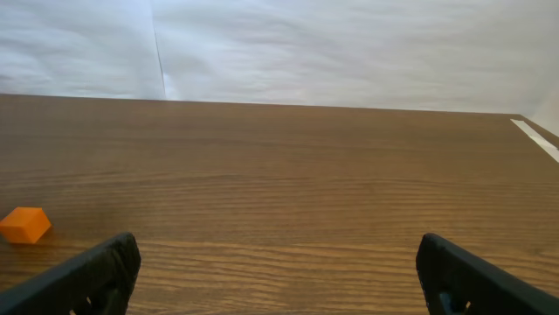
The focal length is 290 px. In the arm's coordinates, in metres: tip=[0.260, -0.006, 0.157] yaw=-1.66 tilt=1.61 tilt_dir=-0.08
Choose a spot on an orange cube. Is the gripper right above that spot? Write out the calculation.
Orange cube: pixel (26, 223)
Spot straight below the gripper: below the image
Gap right in the image: about -0.258 m
Gap up in the image: about 0.123 m
Image right, in the arm's axes = (cos(yaw), sin(yaw)) = (cos(-1.66), sin(-1.66)) = (-0.089, -0.996)
Image up, in the arm's axes = (-sin(yaw), cos(yaw)) = (0.996, -0.089)
Move = gap right * image right + gap up * image up = -0.258 * (-0.089, -0.996) + 0.123 * (0.996, -0.089) = (0.145, 0.246) m
New position = tip + move = (0.260, -0.006) + (0.145, 0.246) = (0.405, 0.240) m
Length of the move = sqrt(0.145^2 + 0.246^2) = 0.286 m
Lined up (within 0.02 m)? 0.286 >= 0.02, so no
